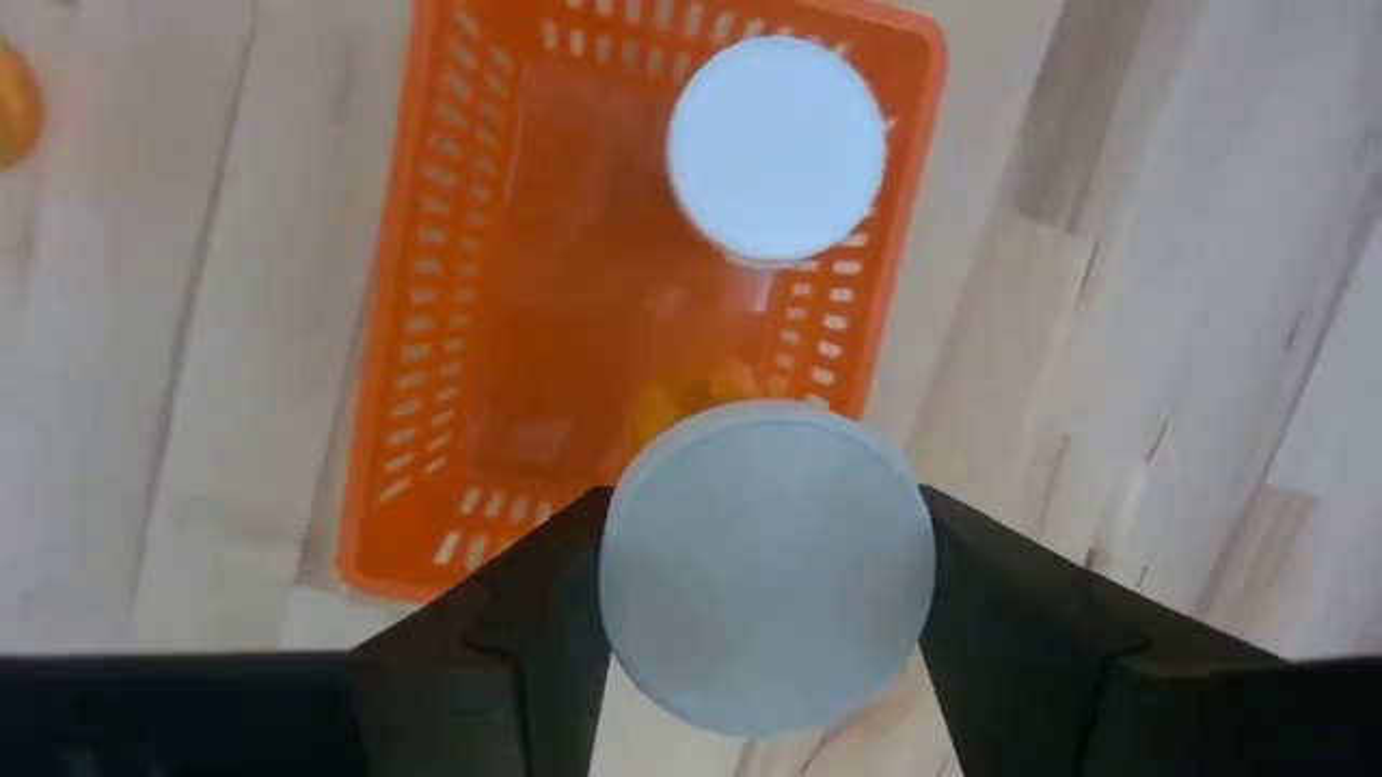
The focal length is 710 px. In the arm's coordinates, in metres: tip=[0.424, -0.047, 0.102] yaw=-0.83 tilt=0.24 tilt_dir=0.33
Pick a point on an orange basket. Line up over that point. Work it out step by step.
Orange basket: at (558, 298)
Spot straight below the gripper: (759, 512)
Error right in the image ≈ -0.040 m
Error up in the image ≈ 0.033 m
Image right, in the arm's axes = (cos(yaw), sin(yaw)) = (cos(-0.83), sin(-0.83)) = (0.675, -0.738)
Image up, in the arm's axes = (-sin(yaw), cos(yaw)) = (0.738, 0.675)
Move = error right × image right + error up × image up = -0.040 × (0.675, -0.738) + 0.033 × (0.738, 0.675) = (-0.003, 0.052) m
New position = tip + move = (0.424, -0.047) + (-0.003, 0.052) = (0.421, 0.005) m
Distance to move = √((-0.003)² + 0.052²) = 0.052 m
Lined up to begin with (within 0.02 m)? 0.052 ≥ 0.02, so no
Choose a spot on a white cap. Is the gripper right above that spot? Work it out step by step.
White cap: at (780, 132)
Spot straight below the gripper: (759, 512)
Error right in the image ≈ 0.011 m
Error up in the image ≈ 0.067 m
Image right, in the arm's axes = (cos(yaw), sin(yaw)) = (cos(-0.83), sin(-0.83)) = (0.675, -0.738)
Image up, in the arm's axes = (-sin(yaw), cos(yaw)) = (0.738, 0.675)
Move = error right × image right + error up × image up = 0.011 × (0.675, -0.738) + 0.067 × (0.738, 0.675) = (0.057, 0.037) m
New position = tip + move = (0.424, -0.047) + (0.057, 0.037) = (0.481, -0.010) m
Distance to move = √(0.057² + 0.037²) = 0.068 m
Lined up (within 0.02 m)? 0.068 ≥ 0.02, so no
